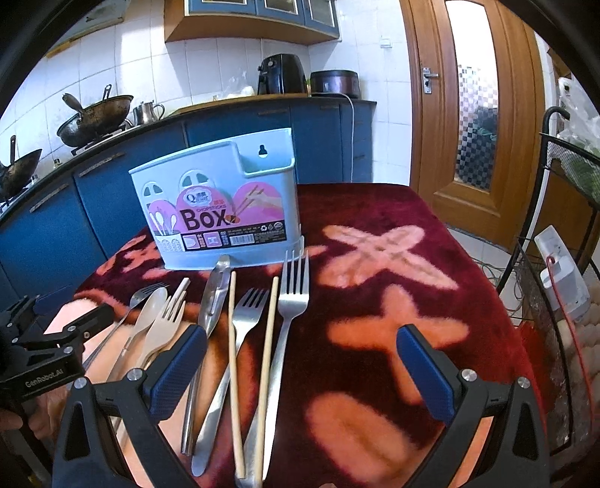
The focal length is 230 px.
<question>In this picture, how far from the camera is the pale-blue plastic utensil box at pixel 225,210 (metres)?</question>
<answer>about 0.219 metres</answer>
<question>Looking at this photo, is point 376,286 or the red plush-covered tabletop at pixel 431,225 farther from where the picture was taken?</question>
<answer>the red plush-covered tabletop at pixel 431,225</answer>
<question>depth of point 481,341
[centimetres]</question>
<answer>about 13.1 centimetres</answer>
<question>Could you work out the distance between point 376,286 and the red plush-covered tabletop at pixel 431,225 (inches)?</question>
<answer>about 6.6 inches</answer>
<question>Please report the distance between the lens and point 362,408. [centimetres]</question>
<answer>about 11.5 centimetres</answer>
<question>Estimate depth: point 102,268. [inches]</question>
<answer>about 11.2 inches</answer>
